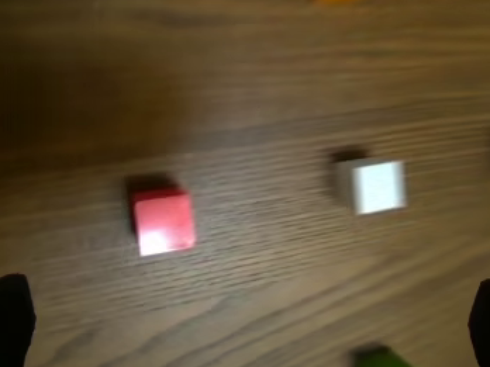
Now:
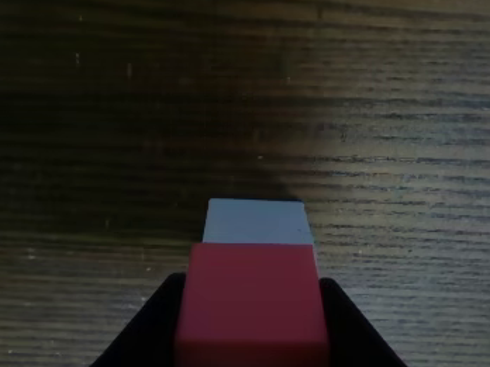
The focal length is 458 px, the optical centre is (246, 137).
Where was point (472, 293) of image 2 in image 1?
[458, 193]
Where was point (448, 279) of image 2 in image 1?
[447, 188]
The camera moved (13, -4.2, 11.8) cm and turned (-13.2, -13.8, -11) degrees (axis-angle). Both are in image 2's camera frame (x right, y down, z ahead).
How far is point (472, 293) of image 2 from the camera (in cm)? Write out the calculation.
Match in image 1: (458, 193)
Lens distortion: small
Corrected for the turn = (458, 193) rotated by (13.2, 13.8, 11) degrees = (600, 144)
Disparity in y = 144 − 293 = -149 px
Pixels from centre = 144 − 137 = 7 px
Depth = (focal length × move down − pixels from centre × move ahead) ÷ disparity = (458 × (-4.2) − 7 × 11.8) ÷ (-149) = (-1923.6 − 82.6) ÷ (-149) = -2006.2 ÷ (-149) = 13.5 cm
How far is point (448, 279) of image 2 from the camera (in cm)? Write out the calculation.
Match in image 1: (447, 188)
Lens distortion: small
Corrected for the turn = (447, 188) rotated by (13.2, 13.8, 11) degrees = (588, 136)
Disparity in y = 136 − 279 = -143 px
Pixels from centre = 136 − 137 = -1 px
Depth = (focal length × move down − pixels from centre × move ahead) ÷ disparity = (458 × (-4.2) − (-1) × 11.8) ÷ (-143) = (-1923.6 − (-11.8)) ÷ (-143) = -1911.8 ÷ (-143) = 13.4 cm
